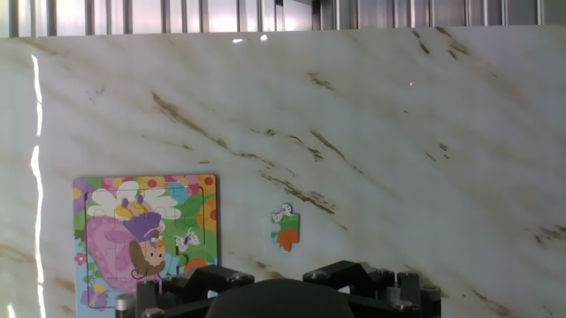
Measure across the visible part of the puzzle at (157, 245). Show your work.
Physical size ≈ 14.5 cm
Opposite edges: (75, 248), (215, 244)
Apparent size = sqrt((215 - 75)^2 + (248 - 244)^2) = 140 px
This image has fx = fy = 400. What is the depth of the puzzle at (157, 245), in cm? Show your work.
Depth = focal length * physical size / apparent size = 400 * 14.5 / 140 = 41.4 cm
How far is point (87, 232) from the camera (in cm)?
41.5
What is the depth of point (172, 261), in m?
0.416
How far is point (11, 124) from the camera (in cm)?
41.8
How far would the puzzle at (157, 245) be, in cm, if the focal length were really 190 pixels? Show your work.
Depth = focal length * physical size / apparent size = 190 * 14.5 / 140 = 19.7 cm
